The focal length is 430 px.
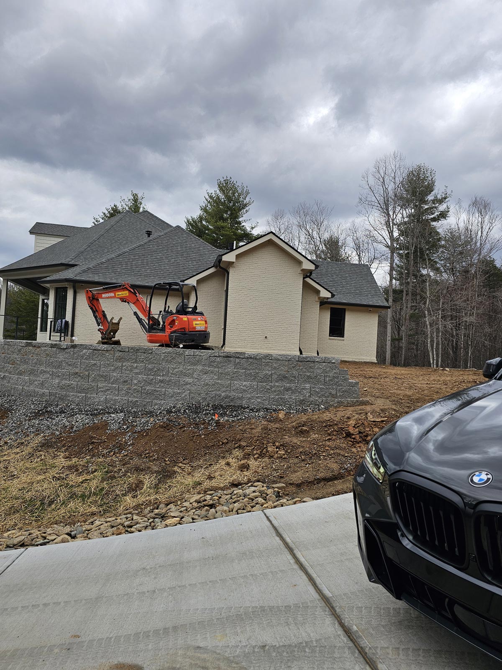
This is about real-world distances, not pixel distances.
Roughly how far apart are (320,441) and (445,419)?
385cm

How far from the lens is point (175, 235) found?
65.8 ft

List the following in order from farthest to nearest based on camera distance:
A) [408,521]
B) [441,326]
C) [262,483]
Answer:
[441,326]
[262,483]
[408,521]

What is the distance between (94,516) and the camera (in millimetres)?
4500

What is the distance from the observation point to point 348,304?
1955cm

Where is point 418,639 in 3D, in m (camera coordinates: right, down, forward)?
(0.80, 1.45, 2.05)

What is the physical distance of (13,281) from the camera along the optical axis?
68.5 feet

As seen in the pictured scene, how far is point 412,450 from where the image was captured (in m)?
1.90

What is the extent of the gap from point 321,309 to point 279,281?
495 cm

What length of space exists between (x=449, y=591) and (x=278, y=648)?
0.93m

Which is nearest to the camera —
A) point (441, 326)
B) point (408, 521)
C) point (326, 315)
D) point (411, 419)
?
point (408, 521)

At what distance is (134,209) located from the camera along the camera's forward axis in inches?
1483

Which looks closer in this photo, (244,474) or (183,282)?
(244,474)

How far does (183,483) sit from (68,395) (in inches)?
184

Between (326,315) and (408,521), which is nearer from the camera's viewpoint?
(408,521)

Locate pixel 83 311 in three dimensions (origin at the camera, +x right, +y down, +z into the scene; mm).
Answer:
(-6360, -900, 16281)

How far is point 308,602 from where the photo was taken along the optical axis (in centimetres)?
236

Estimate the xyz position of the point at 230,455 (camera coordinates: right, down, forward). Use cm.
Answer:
(-28, 162, 573)

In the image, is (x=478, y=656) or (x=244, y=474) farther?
(x=244, y=474)

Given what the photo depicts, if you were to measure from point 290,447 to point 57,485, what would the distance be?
298 centimetres

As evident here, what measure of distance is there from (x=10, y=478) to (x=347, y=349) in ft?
52.8

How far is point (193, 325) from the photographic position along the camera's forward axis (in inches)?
400

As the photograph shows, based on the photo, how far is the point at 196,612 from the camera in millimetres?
2330
